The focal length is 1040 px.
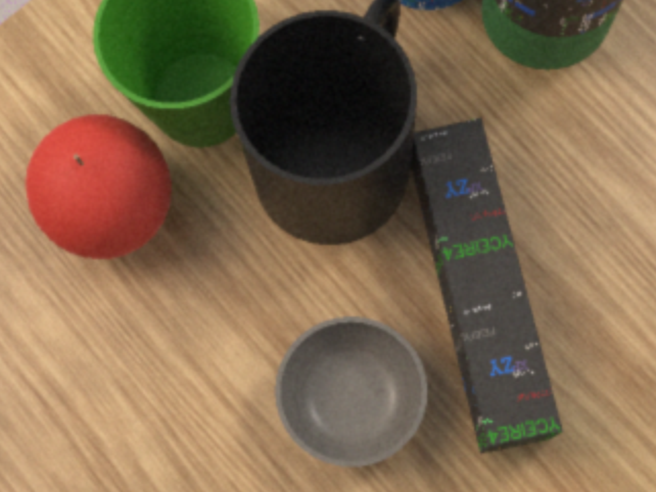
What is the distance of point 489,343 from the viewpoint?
1.764 feet

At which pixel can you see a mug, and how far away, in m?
[328,121], 0.616 m

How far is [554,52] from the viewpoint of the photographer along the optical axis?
0.602 metres

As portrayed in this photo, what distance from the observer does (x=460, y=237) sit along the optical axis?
1.818ft

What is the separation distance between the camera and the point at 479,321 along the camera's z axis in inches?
21.30

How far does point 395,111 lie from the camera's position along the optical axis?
0.584 meters

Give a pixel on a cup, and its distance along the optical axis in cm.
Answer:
(176,43), 61.8 cm

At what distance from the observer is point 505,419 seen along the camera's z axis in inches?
20.72

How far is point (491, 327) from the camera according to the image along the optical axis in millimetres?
540

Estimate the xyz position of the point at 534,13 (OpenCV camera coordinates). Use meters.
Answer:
(0.109, -0.122, 0.568)

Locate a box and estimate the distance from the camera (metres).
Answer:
(483, 288), 0.546 metres

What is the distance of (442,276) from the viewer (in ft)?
1.862

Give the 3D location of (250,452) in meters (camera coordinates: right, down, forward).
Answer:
(-0.043, 0.114, 0.567)
